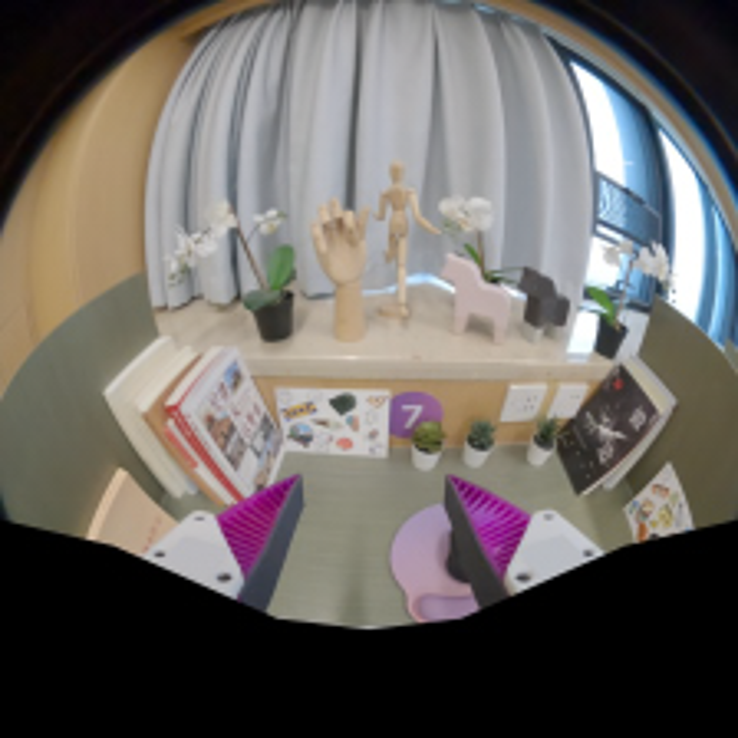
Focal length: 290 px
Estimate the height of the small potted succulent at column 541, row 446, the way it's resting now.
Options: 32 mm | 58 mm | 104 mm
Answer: 104 mm
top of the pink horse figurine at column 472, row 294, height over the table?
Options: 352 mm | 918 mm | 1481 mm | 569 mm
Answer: 352 mm
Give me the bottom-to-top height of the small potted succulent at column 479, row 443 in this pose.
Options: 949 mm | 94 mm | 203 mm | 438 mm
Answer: 94 mm
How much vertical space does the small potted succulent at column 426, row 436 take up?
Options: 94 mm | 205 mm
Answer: 94 mm
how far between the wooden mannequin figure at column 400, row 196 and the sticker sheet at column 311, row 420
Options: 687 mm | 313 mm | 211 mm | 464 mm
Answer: 464 mm
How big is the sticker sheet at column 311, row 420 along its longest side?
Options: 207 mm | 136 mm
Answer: 207 mm
